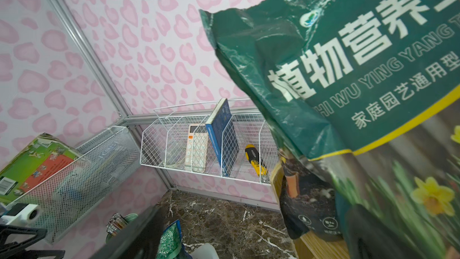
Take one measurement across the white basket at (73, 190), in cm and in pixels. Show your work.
Physical size ≈ 16.2 cm
Edges: (67, 165), (99, 202)
Apparent size = √((99 − 67)² + (202 − 165)²) = 49 px
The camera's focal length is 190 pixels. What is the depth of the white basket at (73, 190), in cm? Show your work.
Distance from the camera = focal length × physical size ÷ apparent size = 190 × 16.2 ÷ 49 = 62.8 cm
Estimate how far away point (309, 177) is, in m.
0.210
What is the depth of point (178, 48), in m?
0.584
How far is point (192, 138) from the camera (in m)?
0.618
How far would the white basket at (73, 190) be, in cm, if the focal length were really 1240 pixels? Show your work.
Distance from the camera = focal length × physical size ÷ apparent size = 1240 × 16.2 ÷ 49 = 410.0 cm
